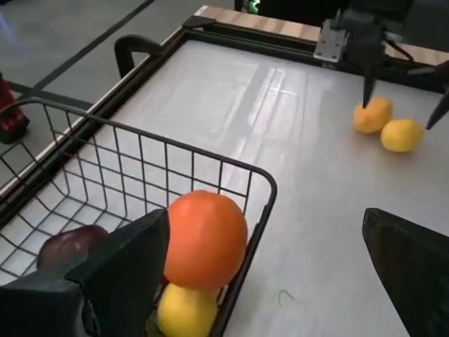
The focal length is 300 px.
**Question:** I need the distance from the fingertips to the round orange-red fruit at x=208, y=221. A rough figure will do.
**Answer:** ~11 centimeters

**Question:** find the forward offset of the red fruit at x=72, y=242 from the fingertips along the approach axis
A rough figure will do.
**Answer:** ~13 centimeters

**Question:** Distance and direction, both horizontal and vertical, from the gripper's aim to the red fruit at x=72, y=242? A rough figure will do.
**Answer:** 16 centimeters to the left / 10 centimeters down

